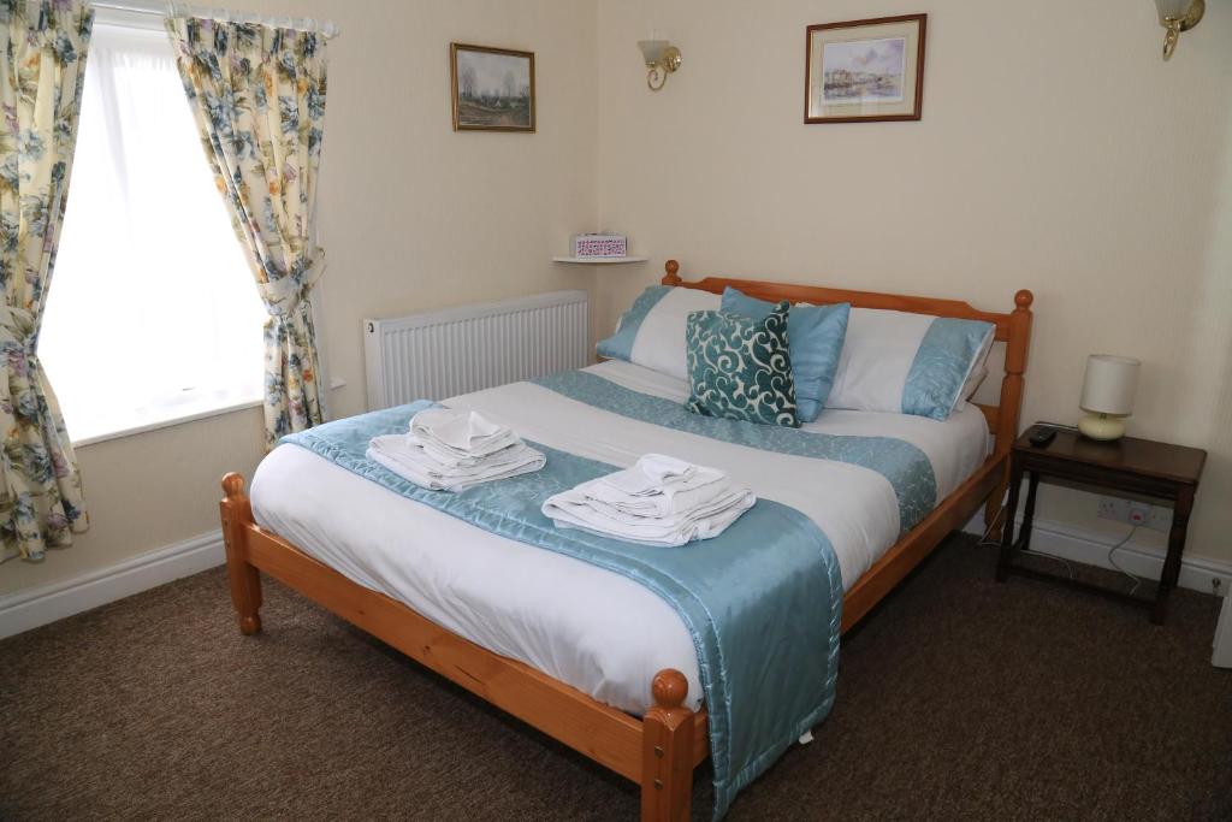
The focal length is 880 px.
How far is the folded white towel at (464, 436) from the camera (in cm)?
254.5
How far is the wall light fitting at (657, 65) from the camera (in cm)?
405.9
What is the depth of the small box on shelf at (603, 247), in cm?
431.2
